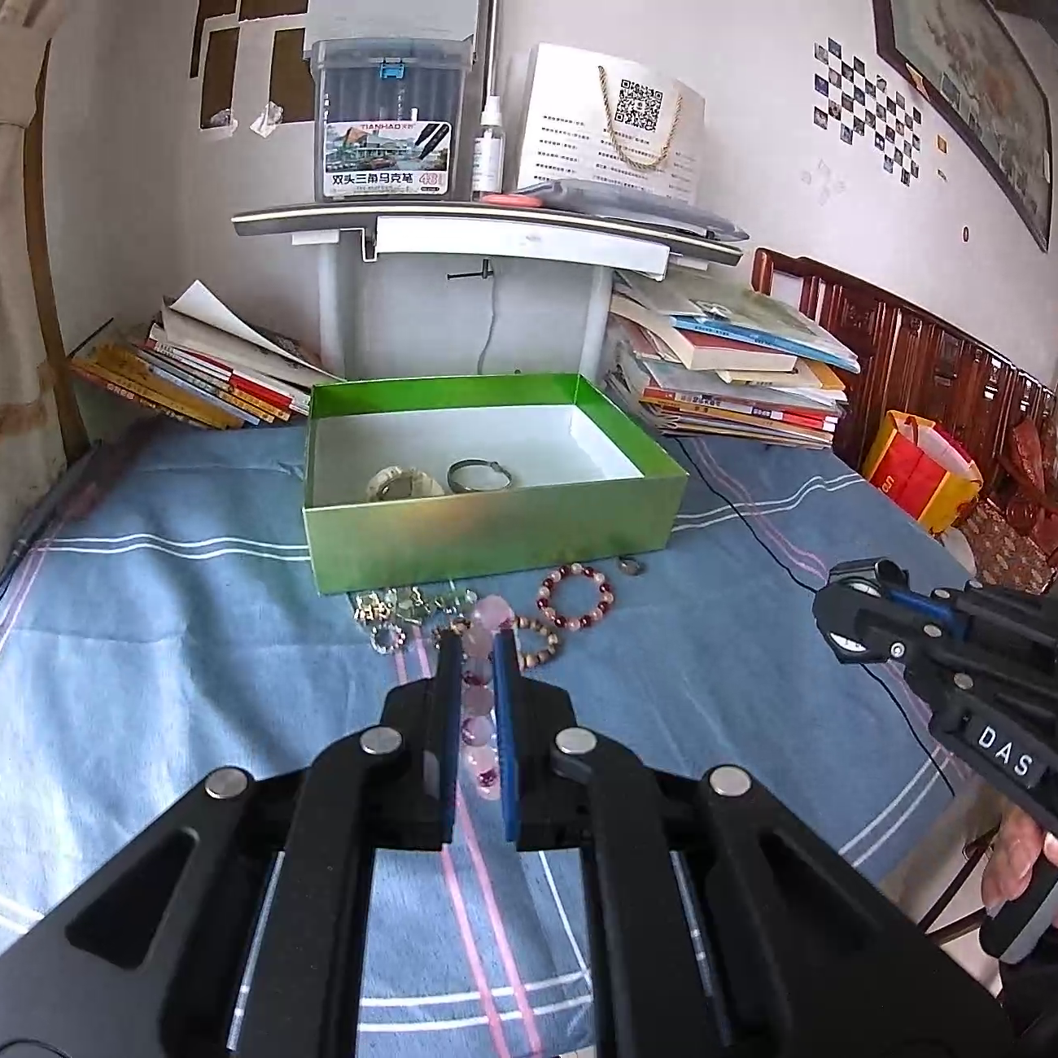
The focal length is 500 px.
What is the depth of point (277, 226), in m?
0.314
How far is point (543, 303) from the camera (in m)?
0.661
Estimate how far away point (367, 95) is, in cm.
34.2
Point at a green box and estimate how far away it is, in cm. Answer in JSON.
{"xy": [597, 490], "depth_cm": 33.4}
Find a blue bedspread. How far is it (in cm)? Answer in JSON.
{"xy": [163, 637], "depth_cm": 27.9}
